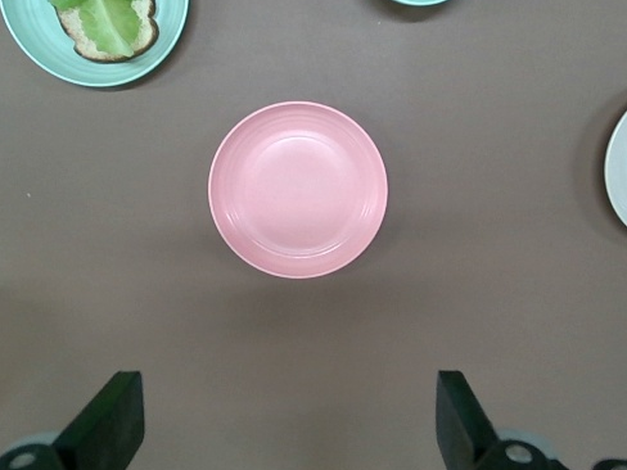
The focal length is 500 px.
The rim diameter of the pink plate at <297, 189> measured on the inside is 185 mm.
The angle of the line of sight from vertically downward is 13°.
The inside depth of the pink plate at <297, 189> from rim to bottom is 21 mm.
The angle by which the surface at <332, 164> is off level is 2°.
